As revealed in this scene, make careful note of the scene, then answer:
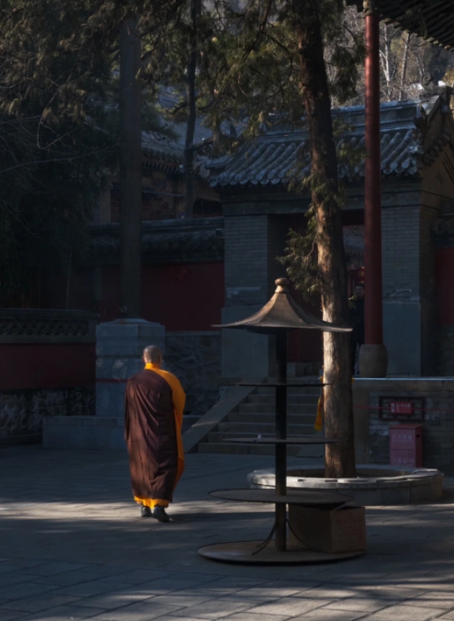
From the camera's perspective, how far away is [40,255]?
18156 millimetres

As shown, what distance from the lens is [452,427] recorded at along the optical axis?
38.6 ft

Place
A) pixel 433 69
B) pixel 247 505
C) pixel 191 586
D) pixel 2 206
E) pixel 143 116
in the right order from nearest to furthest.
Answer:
pixel 191 586 < pixel 247 505 < pixel 2 206 < pixel 143 116 < pixel 433 69

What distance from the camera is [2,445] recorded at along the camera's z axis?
16.5 meters

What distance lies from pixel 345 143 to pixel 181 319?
9113 mm

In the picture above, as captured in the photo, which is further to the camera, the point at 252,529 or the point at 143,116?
the point at 143,116

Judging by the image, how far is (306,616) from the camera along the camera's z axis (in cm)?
539

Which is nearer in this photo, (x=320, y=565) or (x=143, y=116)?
(x=320, y=565)

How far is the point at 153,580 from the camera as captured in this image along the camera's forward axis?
252 inches

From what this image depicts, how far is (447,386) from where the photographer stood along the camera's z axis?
1177 cm

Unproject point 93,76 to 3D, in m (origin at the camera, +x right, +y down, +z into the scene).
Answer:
(-2.24, -3.93, 17.22)

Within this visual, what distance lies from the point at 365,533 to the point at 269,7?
523cm

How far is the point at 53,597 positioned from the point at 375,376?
272 inches

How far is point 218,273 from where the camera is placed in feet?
61.1

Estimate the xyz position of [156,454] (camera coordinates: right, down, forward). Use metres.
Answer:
(-0.62, 1.27, 9.04)

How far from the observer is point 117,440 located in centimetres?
1540

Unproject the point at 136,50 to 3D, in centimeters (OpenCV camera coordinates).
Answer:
(-139, -398, 1574)

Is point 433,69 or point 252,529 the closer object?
point 252,529

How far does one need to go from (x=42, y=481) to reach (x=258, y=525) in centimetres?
408

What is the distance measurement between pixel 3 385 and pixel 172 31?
7844 mm

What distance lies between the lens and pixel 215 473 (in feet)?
40.3

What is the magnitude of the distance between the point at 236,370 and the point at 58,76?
5.55 m

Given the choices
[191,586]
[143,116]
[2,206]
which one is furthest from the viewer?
[143,116]
